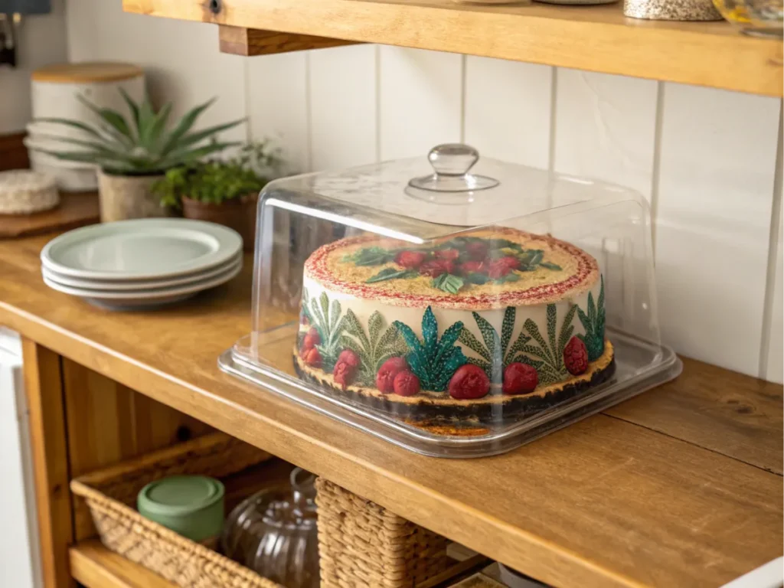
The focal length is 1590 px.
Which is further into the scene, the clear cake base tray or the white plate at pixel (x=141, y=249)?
the white plate
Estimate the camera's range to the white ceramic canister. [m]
2.02 m
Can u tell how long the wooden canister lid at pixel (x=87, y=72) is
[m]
0.14 m
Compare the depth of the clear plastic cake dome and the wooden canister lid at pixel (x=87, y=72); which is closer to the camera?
the clear plastic cake dome
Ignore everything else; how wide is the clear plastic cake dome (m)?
0.27 m
